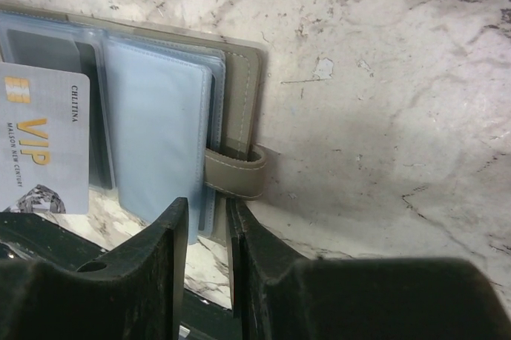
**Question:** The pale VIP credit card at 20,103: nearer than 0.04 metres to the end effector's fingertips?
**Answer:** No.

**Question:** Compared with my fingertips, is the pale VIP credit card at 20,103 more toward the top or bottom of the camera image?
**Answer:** Top.

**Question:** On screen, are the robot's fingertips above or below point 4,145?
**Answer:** Below.

